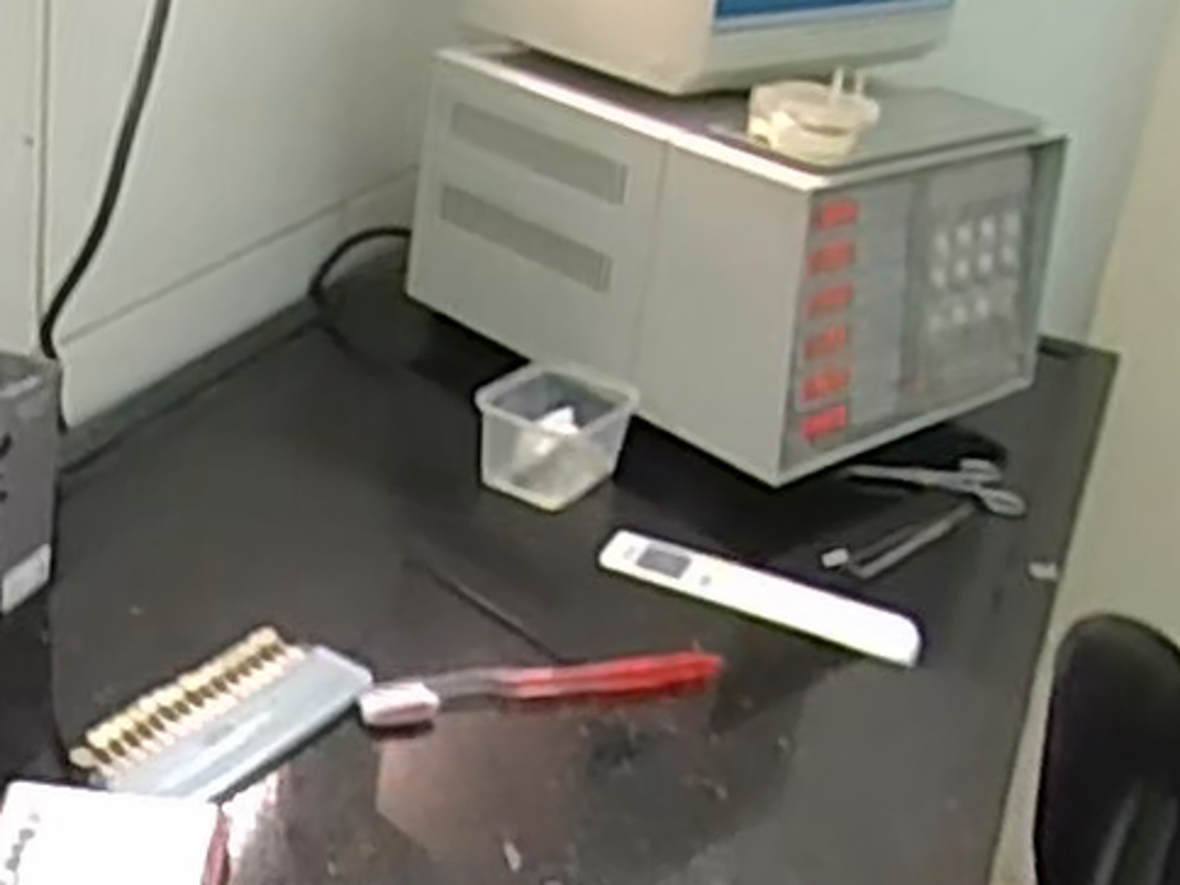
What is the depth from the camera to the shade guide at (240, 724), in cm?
77.3
